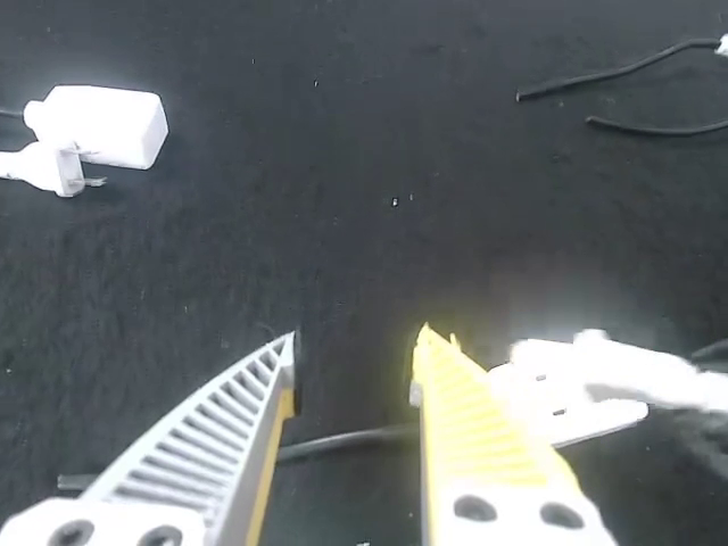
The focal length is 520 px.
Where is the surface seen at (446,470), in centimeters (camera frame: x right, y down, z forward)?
(1.5, 3.3, 8.4)

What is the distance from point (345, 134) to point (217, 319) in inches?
4.51

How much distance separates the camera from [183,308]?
197 mm

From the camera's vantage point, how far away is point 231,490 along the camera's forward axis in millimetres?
83

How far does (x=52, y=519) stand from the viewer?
7.2 centimetres

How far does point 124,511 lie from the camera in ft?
0.24

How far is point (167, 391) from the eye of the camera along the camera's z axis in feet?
0.59

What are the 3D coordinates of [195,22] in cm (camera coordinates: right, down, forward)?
(-9.0, -14.1, 30.1)

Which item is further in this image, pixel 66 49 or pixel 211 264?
pixel 66 49

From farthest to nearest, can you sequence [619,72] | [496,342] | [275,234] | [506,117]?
[619,72] > [506,117] > [275,234] > [496,342]

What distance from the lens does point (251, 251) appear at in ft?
0.70

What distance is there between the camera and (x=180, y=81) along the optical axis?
27.0 cm

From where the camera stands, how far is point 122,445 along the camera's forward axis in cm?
16.9

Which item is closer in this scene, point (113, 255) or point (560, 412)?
point (560, 412)

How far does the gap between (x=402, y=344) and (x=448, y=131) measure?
12.2 centimetres

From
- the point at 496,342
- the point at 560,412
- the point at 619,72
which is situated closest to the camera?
the point at 560,412

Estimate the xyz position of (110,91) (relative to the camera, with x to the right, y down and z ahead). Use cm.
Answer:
(-10.8, -7.8, 23.3)

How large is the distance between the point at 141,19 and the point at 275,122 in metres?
0.12

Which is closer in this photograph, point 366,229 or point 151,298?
point 151,298

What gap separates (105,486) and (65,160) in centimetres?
17.3

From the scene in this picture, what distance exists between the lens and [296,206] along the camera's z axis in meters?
0.23

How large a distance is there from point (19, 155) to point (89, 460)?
0.13 metres
